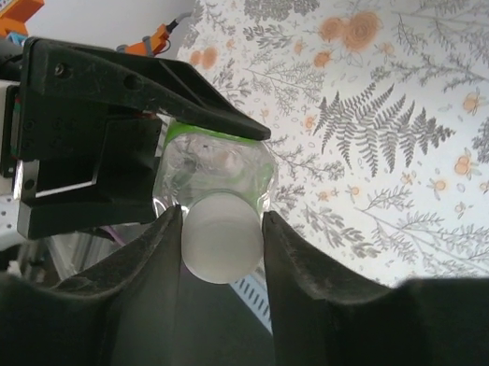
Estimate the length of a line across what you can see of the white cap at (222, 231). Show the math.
True size ≈ 3.5 cm
Edge pixels: (222, 192), (222, 283)
Size in the image = 283 − 192 = 91 px
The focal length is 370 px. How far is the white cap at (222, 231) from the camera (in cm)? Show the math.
Distance from the camera = focal length × true size ÷ size in the image = 370 × 3.5 ÷ 91 = 14.2 cm
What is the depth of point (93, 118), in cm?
20.4
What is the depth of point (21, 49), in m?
0.240
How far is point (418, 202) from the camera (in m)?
0.366
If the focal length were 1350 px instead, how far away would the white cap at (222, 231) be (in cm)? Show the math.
Distance from the camera = focal length × true size ÷ size in the image = 1350 × 3.5 ÷ 91 = 51.9 cm
